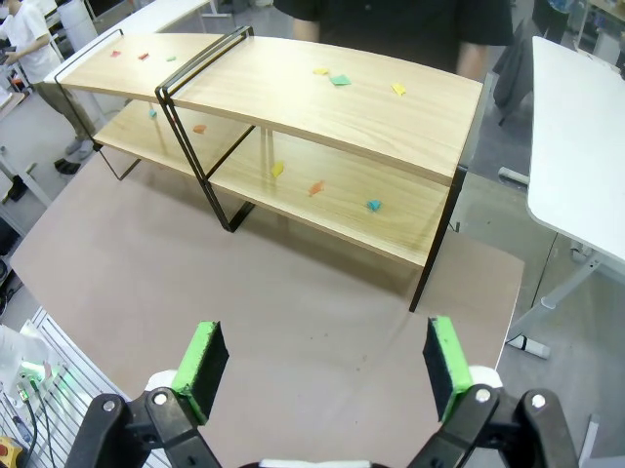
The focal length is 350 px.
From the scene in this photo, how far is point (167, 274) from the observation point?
694mm

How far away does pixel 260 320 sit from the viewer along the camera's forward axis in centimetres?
62.5

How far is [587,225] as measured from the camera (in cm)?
65.7

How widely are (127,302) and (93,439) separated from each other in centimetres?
68.4

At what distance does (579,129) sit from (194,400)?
120.4 centimetres

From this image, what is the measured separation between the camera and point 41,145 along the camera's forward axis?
2470mm

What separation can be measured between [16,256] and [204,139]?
2.300 feet

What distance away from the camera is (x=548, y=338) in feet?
4.383

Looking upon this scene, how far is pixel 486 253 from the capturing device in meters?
0.650

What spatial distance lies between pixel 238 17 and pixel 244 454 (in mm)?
3852

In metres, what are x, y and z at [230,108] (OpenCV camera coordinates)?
(-0.103, -0.166, 0.413)

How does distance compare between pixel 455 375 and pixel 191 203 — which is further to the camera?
pixel 191 203

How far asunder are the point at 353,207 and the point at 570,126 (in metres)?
0.849

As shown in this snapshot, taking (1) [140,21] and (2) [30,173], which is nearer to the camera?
(1) [140,21]

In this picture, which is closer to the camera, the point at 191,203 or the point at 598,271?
the point at 191,203

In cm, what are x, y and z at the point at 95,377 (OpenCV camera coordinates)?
(-54.7, 34.4, 72.1)

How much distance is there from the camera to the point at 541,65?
1.033m

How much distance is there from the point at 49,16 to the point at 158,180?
4.740 meters

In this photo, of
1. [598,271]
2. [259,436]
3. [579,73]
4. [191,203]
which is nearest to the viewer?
[259,436]

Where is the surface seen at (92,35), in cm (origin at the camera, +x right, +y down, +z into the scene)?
(-245.5, -228.5, 289.4)

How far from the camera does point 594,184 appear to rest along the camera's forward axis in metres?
0.719

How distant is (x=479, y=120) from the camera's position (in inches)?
14.39

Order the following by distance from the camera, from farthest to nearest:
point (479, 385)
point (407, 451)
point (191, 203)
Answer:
point (191, 203) > point (407, 451) > point (479, 385)
